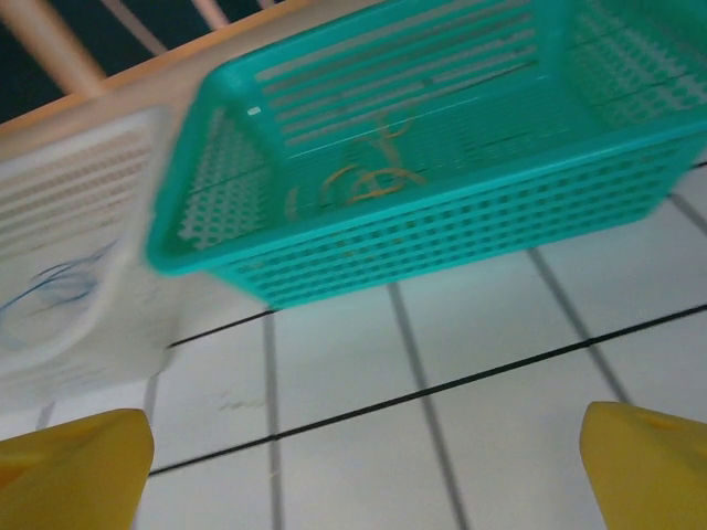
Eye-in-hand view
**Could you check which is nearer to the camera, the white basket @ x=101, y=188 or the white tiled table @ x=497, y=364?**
That's the white tiled table.

